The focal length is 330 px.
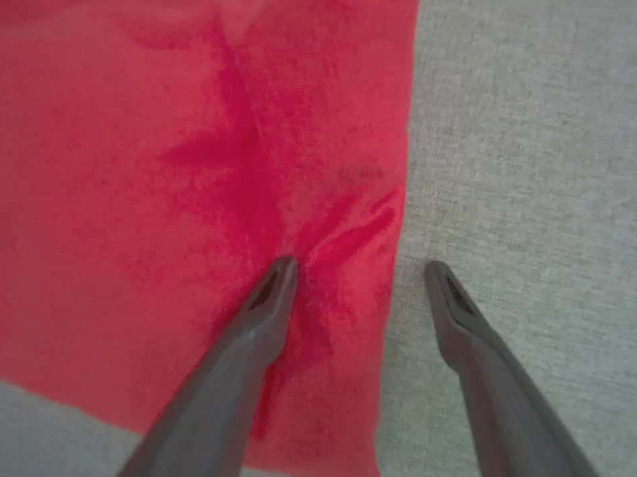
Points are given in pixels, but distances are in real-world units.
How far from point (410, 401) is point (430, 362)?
1.4 centimetres

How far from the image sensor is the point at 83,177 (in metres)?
0.121

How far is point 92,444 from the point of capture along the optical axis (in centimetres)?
12.8

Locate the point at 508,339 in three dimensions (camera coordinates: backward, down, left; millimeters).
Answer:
(-95, 31, -58)

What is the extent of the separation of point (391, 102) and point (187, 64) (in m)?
0.069

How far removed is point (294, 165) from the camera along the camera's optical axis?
0.341 ft

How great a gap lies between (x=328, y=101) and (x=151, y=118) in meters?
0.061

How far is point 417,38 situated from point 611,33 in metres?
0.060

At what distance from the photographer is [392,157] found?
0.100m

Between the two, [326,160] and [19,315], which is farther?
[19,315]

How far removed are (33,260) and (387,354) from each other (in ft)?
0.438

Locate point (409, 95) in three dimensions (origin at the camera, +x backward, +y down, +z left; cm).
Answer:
(-10.1, -4.5, -2.9)

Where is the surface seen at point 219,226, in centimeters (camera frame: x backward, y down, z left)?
(-11.1, -0.4, 3.2)

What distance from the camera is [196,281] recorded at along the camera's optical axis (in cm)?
11.4

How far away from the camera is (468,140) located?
0.321ft

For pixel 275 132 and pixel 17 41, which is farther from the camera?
pixel 17 41

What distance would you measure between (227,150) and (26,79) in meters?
0.085

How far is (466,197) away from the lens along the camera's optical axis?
98mm

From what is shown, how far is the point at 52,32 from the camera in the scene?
12.2 cm

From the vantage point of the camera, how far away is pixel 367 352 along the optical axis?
0.102 m

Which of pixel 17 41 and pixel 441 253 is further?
pixel 17 41
